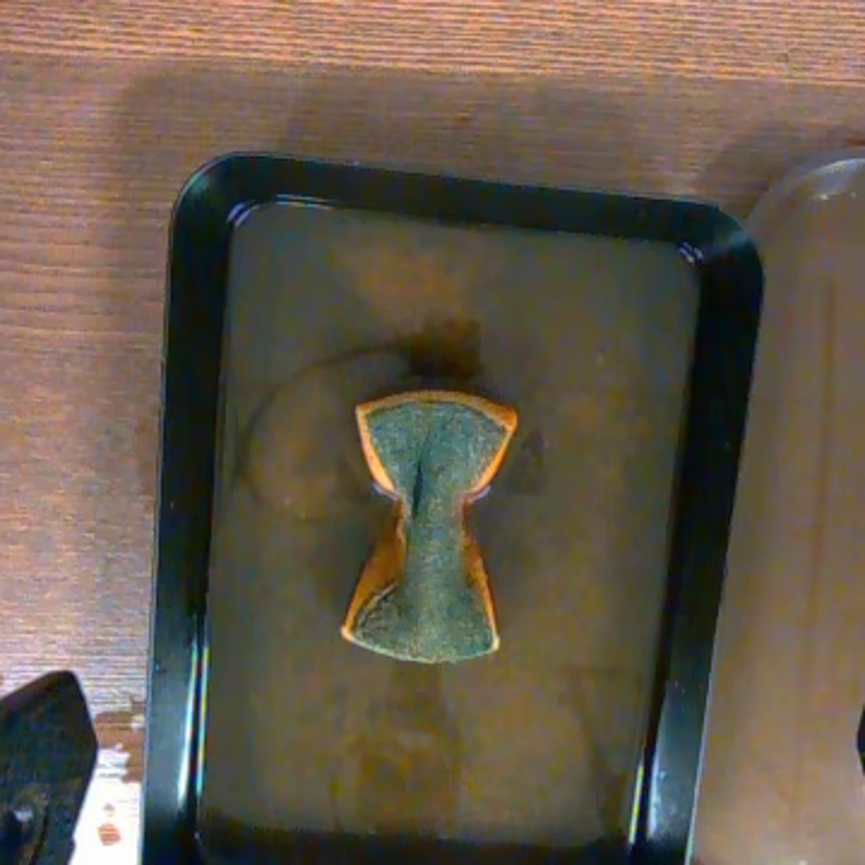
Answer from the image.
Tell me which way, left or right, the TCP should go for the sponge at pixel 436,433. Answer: Left, as far as I can tell.
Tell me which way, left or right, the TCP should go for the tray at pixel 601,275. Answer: Right, as far as I can tell.
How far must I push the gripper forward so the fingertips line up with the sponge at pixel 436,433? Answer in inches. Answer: The sponge at pixel 436,433: 6.4 in.
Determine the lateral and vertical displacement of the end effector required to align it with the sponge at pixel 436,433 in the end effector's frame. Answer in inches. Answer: Move 0.6 in left and 1.7 in down.
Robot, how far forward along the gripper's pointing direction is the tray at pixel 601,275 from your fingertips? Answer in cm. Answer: Close to 21.3 cm.
